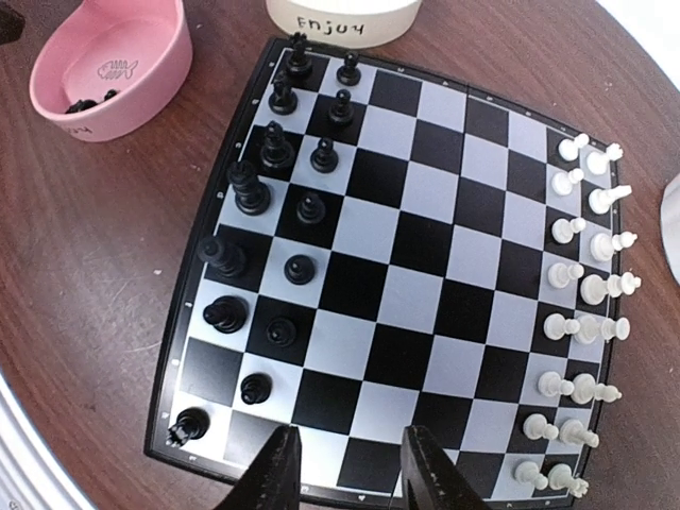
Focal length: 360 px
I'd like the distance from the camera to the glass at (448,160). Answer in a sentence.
I can't spot any glass.
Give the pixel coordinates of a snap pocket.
No snap pocket in view, so I can't say.
Tell me how far it is between the spot at pixel (111,31) and the flat checked board at (425,276). Answer in a sentence.
The distance separating the spot at pixel (111,31) and the flat checked board at (425,276) is roughly 30.8 centimetres.
How far away does the spot at pixel (44,281) sit from the point where this was shot? Answer in a sentence.
The spot at pixel (44,281) sits 18.7 centimetres from the camera.
Tell me if the spot at pixel (139,115) is nearer to the camera than 9 centimetres. Answer yes or no.
no
